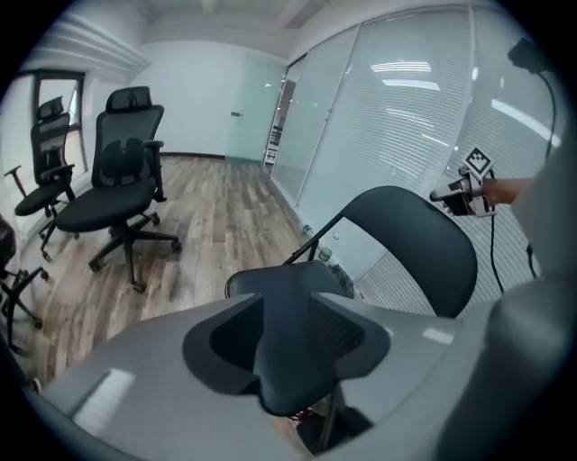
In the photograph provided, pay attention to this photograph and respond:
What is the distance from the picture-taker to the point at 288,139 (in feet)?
6.001

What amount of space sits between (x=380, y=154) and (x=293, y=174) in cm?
116.3

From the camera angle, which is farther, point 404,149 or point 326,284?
point 404,149

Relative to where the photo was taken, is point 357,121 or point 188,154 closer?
point 357,121

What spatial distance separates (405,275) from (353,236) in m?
0.441

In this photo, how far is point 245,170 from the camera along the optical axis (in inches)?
96.45

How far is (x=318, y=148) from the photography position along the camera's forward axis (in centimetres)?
124.8

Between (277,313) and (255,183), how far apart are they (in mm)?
2035

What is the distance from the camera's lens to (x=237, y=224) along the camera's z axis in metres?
1.167

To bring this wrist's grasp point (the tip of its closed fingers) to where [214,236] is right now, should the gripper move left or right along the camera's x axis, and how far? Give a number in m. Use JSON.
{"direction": "left", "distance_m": 0.567}

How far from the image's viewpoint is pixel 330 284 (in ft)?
1.436

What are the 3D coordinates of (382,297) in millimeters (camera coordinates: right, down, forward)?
(638, 461, 735)

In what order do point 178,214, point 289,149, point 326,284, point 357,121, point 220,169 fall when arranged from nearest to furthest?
1. point 326,284
2. point 357,121
3. point 178,214
4. point 289,149
5. point 220,169

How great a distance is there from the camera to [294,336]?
0.268 m

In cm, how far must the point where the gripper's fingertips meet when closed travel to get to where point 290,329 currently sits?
25.5

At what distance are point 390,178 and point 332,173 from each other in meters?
0.536

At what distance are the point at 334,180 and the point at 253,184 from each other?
133.0 cm

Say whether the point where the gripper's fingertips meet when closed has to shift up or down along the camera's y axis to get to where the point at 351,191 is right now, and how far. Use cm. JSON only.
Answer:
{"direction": "up", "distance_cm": 33.6}

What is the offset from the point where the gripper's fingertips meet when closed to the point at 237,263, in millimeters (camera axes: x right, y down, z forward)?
(-334, 180, 750)

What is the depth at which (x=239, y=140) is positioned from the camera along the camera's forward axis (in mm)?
2494

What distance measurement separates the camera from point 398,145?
58.5 cm

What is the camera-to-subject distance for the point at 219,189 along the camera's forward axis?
1590 millimetres

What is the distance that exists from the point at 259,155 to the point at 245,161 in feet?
1.131

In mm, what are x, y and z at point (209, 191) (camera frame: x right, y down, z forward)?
(-931, -450, 1490)

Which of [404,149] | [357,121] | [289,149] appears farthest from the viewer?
[289,149]

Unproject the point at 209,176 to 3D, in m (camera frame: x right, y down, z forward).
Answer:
(-1.171, -0.801, 1.837)
